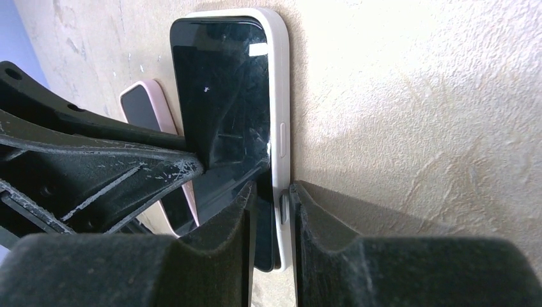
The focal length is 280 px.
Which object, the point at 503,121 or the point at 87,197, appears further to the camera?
the point at 87,197

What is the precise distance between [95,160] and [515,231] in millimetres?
183

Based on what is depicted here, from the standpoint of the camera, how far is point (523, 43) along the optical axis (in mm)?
71

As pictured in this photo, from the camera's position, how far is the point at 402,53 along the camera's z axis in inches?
3.61

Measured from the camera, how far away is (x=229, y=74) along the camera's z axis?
0.134 m

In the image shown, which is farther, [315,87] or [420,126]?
[315,87]

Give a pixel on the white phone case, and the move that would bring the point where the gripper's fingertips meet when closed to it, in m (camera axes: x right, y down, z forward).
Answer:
(279, 83), offset (0.003, -0.048, -0.028)

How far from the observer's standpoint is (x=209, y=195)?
18.7 centimetres

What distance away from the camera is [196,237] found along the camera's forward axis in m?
0.076

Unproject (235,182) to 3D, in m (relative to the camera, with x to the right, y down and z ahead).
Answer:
(-0.024, 0.014, 0.161)

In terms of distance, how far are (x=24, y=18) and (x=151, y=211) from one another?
0.429 meters

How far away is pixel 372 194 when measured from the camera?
0.393 feet

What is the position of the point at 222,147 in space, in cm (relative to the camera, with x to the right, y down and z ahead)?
(-3.1, -0.6, 15.8)

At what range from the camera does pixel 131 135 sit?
0.170 m

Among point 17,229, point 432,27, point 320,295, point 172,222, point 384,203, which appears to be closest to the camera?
point 320,295

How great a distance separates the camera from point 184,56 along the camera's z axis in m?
0.151

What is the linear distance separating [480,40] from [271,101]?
0.076 metres

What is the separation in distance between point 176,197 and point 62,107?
116 mm
